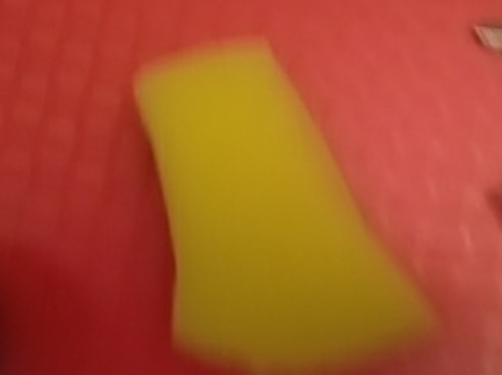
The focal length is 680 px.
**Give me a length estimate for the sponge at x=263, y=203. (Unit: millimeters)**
~57 millimeters.

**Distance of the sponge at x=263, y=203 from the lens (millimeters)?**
~109 millimeters.

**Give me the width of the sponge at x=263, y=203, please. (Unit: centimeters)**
~3.2 centimeters.

